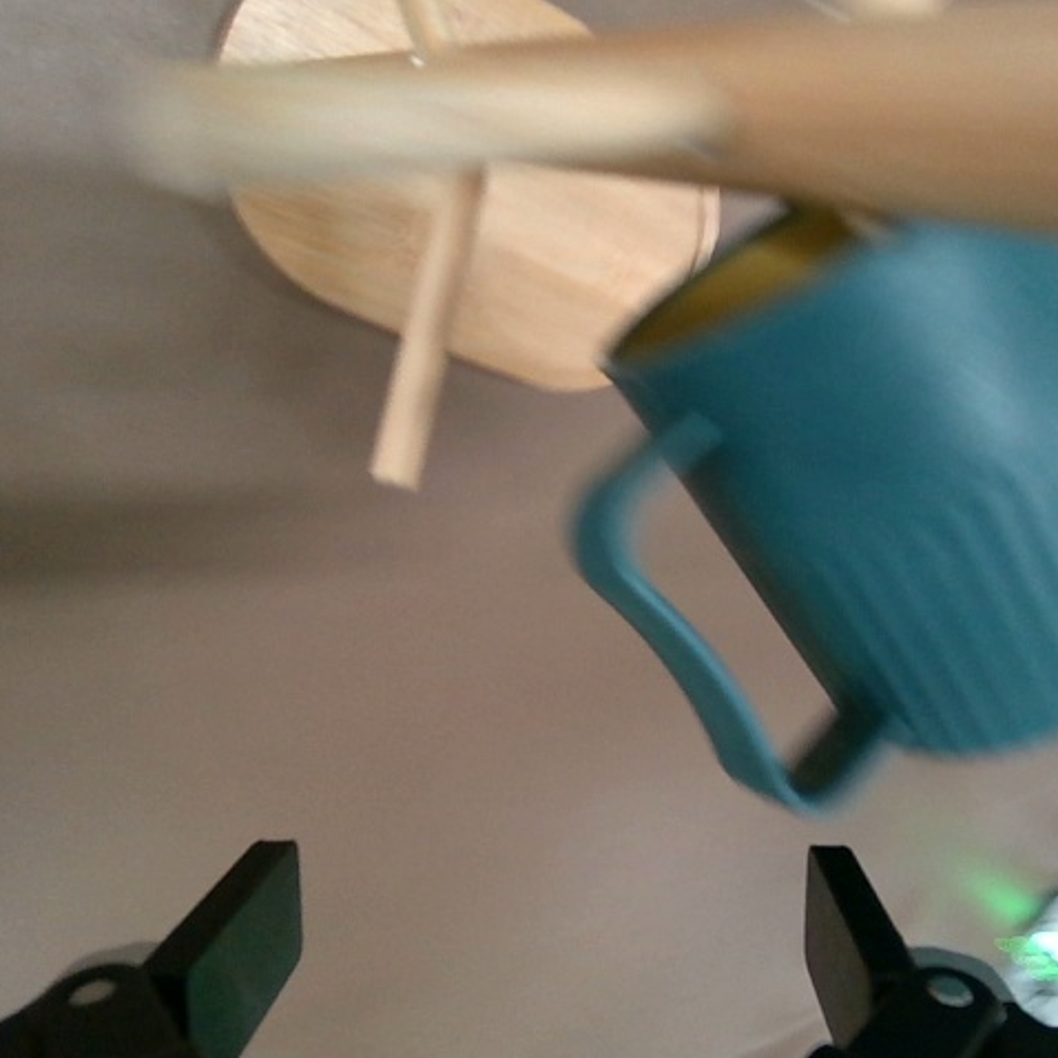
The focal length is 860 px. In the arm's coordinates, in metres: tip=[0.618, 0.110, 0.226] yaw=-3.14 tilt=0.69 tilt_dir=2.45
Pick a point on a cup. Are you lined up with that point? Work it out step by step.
Cup: at (893, 417)
Where the gripper would land, going straight down: (272, 462)
Offset right in the image ≈ 0.054 m
Offset up in the image ≈ 0.084 m
Image right, in the arm's axes = (cos(yaw), sin(yaw)) = (cos(-3.14), sin(-3.14)) = (-1.000, -0.002)
Image up, in the arm's axes = (-sin(yaw), cos(yaw)) = (0.002, -1.000)
Move = offset right × image right + offset up × image up = 0.054 × (-1.000, -0.002) + 0.084 × (0.002, -1.000) = (-0.054, -0.084) m
Target = tip + move = (0.618, 0.110) + (-0.054, -0.084) = (0.564, 0.026) m
Distance to move = √((-0.054)² + (-0.084)²) = 0.100 m
Lined up (within 0.02 m)? 0.100 ≥ 0.02, so no
